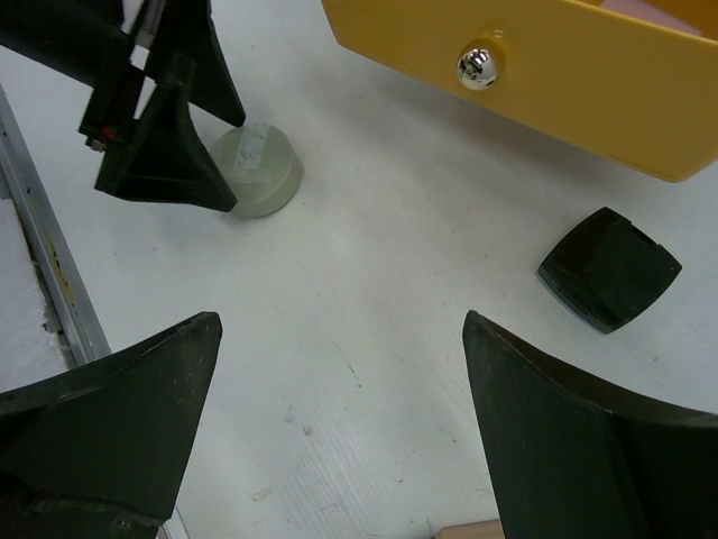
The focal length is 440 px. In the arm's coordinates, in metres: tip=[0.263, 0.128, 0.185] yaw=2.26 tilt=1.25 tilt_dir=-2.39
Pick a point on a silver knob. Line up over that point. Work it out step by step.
Silver knob: at (477, 70)
Going straight down, the gripper lands at: (388, 384)
Error right in the image ≈ 0.058 m
Error up in the image ≈ 0.130 m
Image right, in the arm's axes = (cos(yaw), sin(yaw)) = (cos(2.26), sin(2.26)) = (-0.636, 0.772)
Image up, in the arm's axes = (-sin(yaw), cos(yaw)) = (-0.772, -0.636)
Move = error right * image right + error up * image up = 0.058 * (-0.636, 0.772) + 0.130 * (-0.772, -0.636) = (-0.137, -0.038) m
Goal = tip + move = (0.263, 0.128) + (-0.137, -0.038) = (0.126, 0.090) m
Distance to move = sqrt((-0.137)^2 + (-0.038)^2) = 0.142 m
Lined up to begin with (within 0.02 m)? 0.142 >= 0.02, so no
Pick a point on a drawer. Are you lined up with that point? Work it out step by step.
Drawer: at (619, 84)
Going straight down, the gripper lands at: (388, 384)
Error right in the image ≈ 0.115 m
Error up in the image ≈ 0.107 m
Image right, in the arm's axes = (cos(yaw), sin(yaw)) = (cos(2.26), sin(2.26)) = (-0.636, 0.772)
Image up, in the arm's axes = (-sin(yaw), cos(yaw)) = (-0.772, -0.636)
Move = error right * image right + error up * image up = 0.115 * (-0.636, 0.772) + 0.107 * (-0.772, -0.636) = (-0.156, 0.021) m
Goal = tip + move = (0.263, 0.128) + (-0.156, 0.021) = (0.107, 0.149) m
Distance to move = sqrt((-0.156)^2 + 0.021^2) = 0.157 m
Lined up (within 0.02 m)? 0.157 >= 0.02, so no
